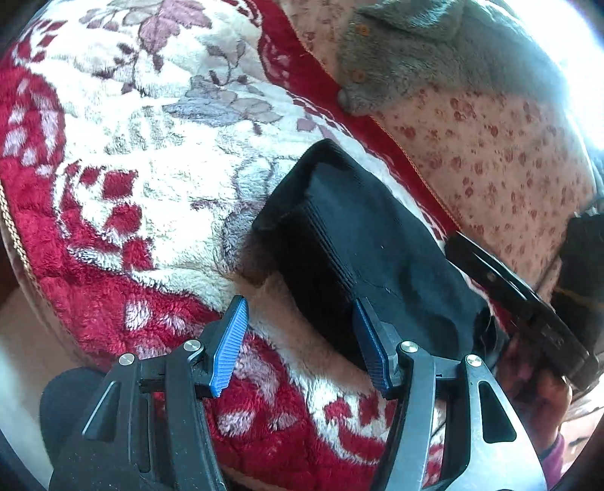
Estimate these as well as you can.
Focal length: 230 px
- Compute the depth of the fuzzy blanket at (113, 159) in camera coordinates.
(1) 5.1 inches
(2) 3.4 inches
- (1)
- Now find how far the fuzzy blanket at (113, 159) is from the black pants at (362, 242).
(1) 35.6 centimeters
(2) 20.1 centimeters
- (2)
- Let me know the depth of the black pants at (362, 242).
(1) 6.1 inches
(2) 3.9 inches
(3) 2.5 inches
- (1)
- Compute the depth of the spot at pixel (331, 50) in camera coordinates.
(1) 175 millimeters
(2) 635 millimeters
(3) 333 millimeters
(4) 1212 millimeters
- (3)
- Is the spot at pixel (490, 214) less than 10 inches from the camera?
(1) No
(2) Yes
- (1)
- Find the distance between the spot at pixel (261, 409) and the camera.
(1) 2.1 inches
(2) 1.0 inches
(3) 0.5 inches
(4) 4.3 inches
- (4)
